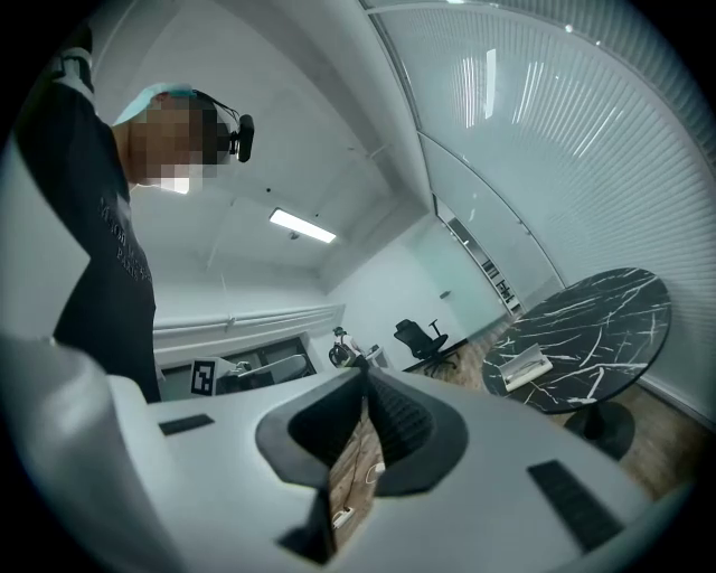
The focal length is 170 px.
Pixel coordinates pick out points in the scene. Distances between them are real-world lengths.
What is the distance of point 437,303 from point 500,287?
1.206 m

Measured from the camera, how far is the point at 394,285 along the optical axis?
3389mm

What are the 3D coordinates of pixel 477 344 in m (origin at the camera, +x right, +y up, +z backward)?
(1.887, -0.994, -2.401)

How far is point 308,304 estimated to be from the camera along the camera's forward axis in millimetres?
3496

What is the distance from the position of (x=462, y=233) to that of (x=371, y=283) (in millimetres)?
2103

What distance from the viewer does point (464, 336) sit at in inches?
107.07

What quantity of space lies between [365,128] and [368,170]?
732mm

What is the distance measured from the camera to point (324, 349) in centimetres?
319.4

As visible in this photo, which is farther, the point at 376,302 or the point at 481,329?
the point at 376,302

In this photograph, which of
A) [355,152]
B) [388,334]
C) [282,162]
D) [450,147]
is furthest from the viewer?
[388,334]

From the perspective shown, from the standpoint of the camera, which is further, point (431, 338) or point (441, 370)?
point (431, 338)

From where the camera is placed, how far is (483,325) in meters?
2.584

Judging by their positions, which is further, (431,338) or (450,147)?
(431,338)

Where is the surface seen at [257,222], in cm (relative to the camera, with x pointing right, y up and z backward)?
(-166.0, 98.0, -231.7)

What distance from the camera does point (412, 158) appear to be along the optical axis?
186.1 centimetres

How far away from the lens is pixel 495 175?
0.827 metres

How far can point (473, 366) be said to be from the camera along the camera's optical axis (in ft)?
6.160

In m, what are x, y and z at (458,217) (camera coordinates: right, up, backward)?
(1.280, 0.900, -2.017)

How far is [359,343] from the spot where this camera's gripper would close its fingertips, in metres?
3.831

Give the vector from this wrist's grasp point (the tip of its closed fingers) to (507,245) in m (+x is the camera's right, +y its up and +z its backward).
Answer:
(1.352, 0.414, -1.166)

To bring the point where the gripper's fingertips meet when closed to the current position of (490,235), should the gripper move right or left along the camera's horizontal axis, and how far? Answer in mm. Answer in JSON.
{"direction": "right", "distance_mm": 1341}

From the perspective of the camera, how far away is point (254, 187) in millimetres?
1886

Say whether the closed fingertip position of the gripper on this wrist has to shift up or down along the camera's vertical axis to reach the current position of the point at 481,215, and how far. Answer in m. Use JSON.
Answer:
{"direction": "up", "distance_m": 0.729}

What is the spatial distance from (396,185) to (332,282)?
8.849 feet

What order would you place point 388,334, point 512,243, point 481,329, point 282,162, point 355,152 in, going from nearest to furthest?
point 512,243
point 282,162
point 355,152
point 481,329
point 388,334

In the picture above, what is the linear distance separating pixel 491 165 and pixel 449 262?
2.289 meters

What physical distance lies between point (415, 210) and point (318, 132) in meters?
2.308
